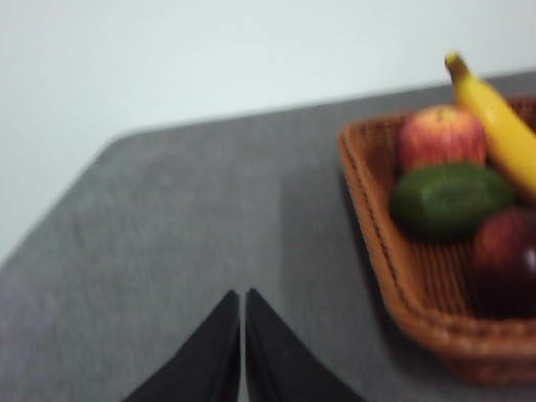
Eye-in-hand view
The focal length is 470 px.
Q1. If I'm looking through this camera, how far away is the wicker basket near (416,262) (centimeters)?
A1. The camera is 32.3cm from the wicker basket near (416,262).

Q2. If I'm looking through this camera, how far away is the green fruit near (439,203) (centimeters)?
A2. The camera is 31.8cm from the green fruit near (439,203).

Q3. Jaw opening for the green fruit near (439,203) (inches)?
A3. 2.1in or so.

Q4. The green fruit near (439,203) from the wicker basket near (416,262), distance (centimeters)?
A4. I'd say 4.3cm.

